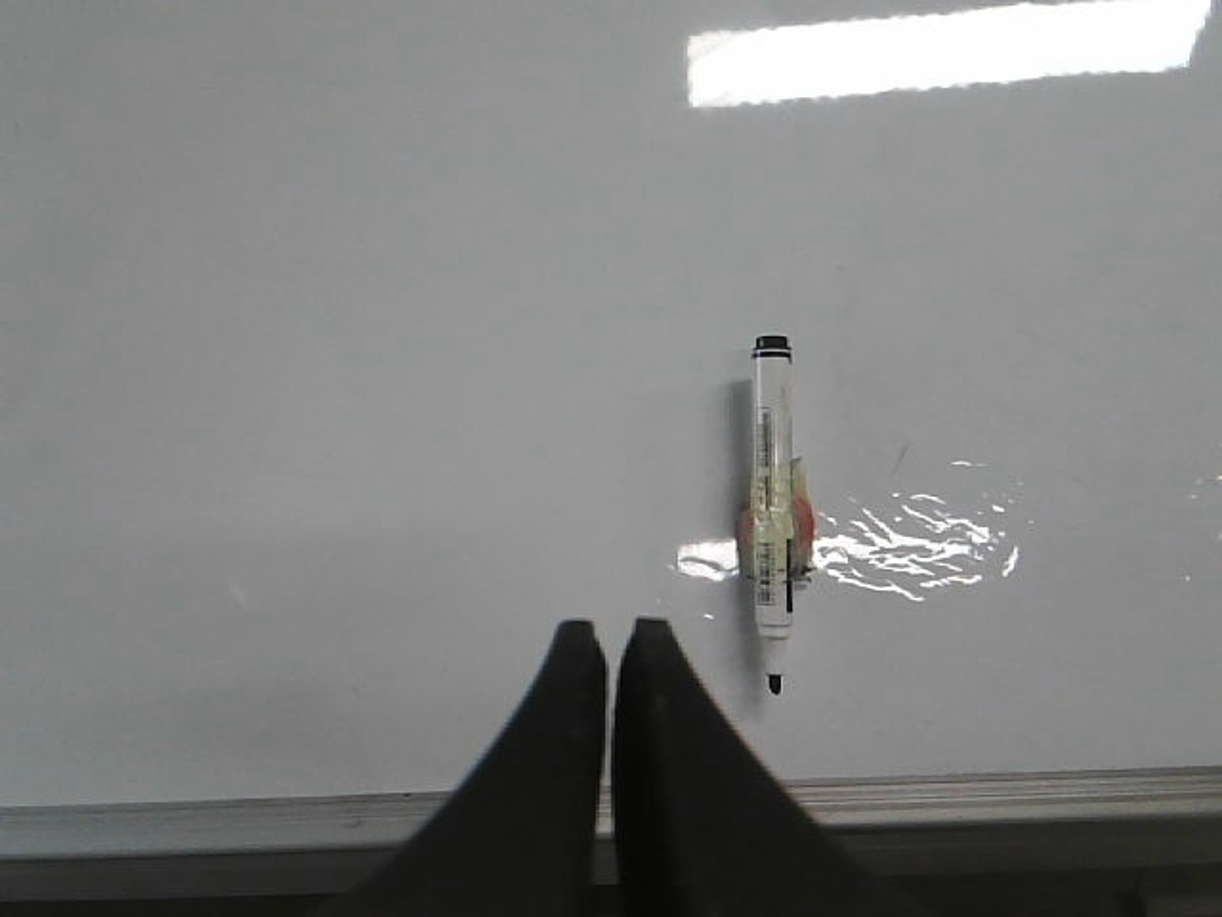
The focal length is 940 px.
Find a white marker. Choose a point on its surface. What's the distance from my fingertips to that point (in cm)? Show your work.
Where the fingertips would meet: at (608, 688), depth ~ 11.6 cm
White marker: at (774, 530), depth ~ 35.7 cm
Forward = object depth - fingertip depth = 35.7 - 11.6 = 24.1 cm
Right of the fingertips ~ 6.2 cm
Down from the fingertips ~ 0.9 cm
Straight-line distance = sqrt(forward**2 + right**2 + down**2) = sqrt(24.1**2 + 6.2**2 + 0.9**2) = 24.9 cm
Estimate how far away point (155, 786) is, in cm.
36.4
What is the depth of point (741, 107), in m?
0.40
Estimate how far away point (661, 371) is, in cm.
39.0
